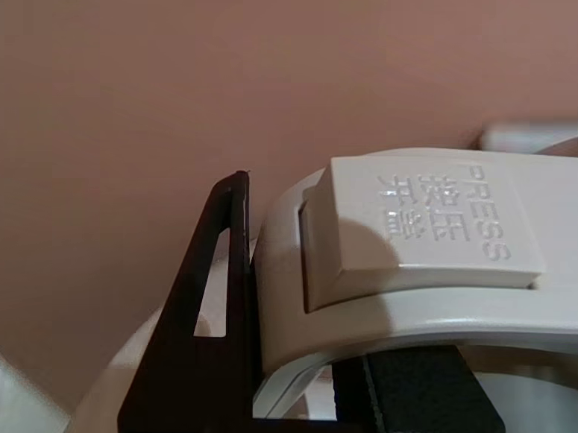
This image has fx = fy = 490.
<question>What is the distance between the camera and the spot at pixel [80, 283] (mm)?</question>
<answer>About 512 mm</answer>
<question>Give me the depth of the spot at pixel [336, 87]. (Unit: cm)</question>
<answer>About 37.0 cm</answer>
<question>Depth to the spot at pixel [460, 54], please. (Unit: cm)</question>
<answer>About 36.5 cm</answer>
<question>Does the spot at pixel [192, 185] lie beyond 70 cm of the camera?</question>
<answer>No</answer>
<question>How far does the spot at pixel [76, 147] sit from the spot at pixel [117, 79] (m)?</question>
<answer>About 0.075 m</answer>
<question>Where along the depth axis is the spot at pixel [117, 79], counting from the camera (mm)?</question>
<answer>About 331 mm</answer>
